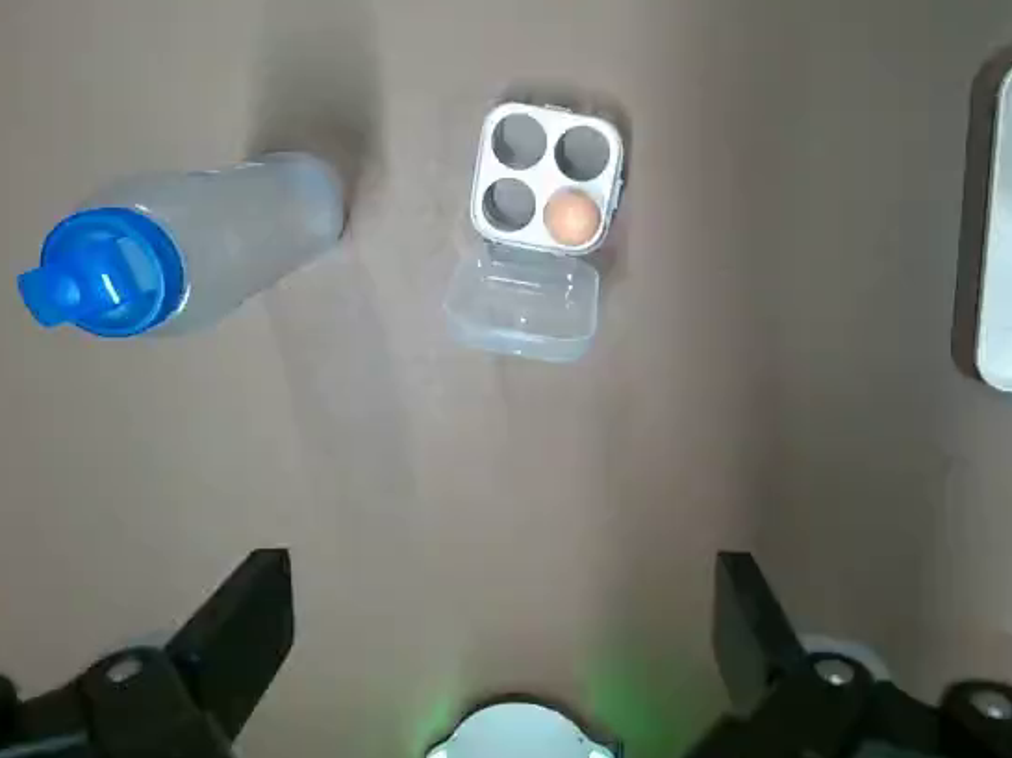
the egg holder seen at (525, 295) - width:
10 centimetres.
